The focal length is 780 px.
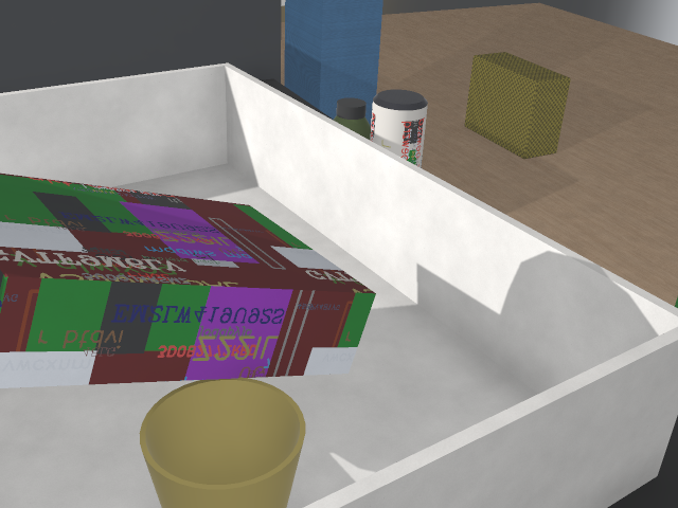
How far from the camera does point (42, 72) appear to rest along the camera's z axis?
1.067 metres

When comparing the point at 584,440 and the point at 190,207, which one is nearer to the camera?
the point at 584,440

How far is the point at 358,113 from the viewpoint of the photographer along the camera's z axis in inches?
31.03

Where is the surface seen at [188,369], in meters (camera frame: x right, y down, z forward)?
(-0.083, 0.064, 0.429)

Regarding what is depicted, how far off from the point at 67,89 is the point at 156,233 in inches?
14.98

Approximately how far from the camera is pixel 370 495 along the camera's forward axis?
1.086 feet

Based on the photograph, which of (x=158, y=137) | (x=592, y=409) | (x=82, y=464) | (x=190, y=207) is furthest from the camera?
(x=158, y=137)

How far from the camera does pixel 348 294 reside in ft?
1.572

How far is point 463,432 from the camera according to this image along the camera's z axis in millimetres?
365

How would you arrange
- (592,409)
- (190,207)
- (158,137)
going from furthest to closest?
(158,137)
(190,207)
(592,409)

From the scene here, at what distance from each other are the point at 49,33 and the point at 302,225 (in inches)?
20.04

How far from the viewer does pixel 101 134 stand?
82.1 cm

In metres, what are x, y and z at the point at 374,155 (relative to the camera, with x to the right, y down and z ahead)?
(0.031, -0.085, 0.674)

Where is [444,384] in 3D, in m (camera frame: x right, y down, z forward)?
(0.078, 0.097, 0.581)

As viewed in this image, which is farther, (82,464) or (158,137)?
(158,137)

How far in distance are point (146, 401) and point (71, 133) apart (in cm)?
36.7

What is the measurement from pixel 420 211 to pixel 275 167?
0.778 ft

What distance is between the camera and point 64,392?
55.5 centimetres

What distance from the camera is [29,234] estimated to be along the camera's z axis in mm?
405

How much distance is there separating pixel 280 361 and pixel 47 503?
6.39 inches

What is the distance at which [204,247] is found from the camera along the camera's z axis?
1.559ft

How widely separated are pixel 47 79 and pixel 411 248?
0.661 meters

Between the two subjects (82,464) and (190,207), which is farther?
(190,207)
